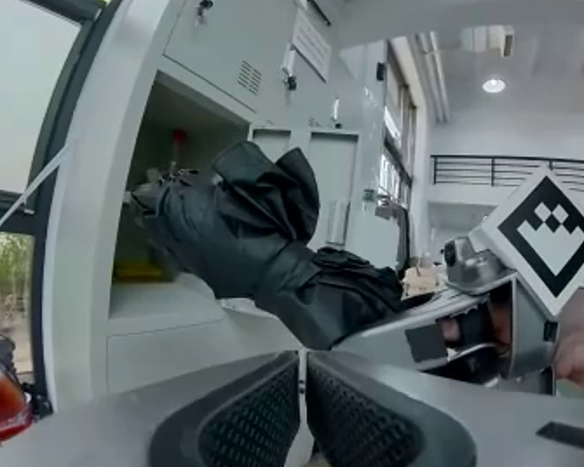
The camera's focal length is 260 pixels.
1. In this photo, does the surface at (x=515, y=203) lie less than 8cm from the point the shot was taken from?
No.
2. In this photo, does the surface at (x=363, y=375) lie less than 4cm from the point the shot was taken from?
No.
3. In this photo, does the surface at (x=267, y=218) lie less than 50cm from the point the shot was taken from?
Yes.
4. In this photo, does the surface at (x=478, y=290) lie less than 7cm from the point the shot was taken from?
No.
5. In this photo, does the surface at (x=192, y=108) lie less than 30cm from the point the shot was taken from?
No.
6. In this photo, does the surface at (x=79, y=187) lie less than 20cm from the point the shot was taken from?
No.
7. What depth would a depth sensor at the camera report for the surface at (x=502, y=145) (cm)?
503.7
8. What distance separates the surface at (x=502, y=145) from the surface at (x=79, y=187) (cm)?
736.5
